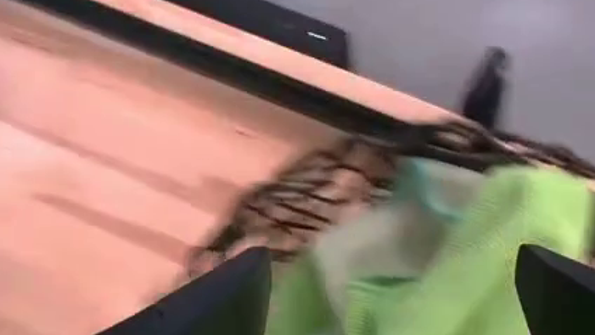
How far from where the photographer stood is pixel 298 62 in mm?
343

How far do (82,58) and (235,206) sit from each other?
0.563ft

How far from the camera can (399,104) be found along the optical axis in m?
0.325

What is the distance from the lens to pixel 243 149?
353mm

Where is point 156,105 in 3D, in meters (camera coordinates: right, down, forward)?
(-0.107, -0.047, 0.369)

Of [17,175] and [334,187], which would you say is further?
[17,175]

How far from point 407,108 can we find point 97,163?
0.239 meters

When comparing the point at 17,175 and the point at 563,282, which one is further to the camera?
the point at 17,175

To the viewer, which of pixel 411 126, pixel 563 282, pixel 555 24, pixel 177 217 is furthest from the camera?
pixel 555 24

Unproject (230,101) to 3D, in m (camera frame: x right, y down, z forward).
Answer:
(-0.049, -0.050, 0.360)

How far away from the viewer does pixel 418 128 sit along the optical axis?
0.316 metres

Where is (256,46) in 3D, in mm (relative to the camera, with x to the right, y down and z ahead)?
(-29, -90, 350)

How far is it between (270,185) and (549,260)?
26.7 centimetres

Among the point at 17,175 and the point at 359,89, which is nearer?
the point at 359,89

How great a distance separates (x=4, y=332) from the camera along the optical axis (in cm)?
36.3

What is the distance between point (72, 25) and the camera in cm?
38.9

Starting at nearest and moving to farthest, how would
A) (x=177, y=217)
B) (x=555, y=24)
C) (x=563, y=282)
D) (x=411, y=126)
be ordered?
(x=563, y=282)
(x=411, y=126)
(x=177, y=217)
(x=555, y=24)

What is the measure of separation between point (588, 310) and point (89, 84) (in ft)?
1.261

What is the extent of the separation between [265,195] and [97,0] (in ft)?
0.646

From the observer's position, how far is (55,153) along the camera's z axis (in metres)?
0.377

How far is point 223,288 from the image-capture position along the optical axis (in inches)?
3.22

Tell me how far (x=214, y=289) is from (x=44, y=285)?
0.338 metres

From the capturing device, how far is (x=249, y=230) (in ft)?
1.125
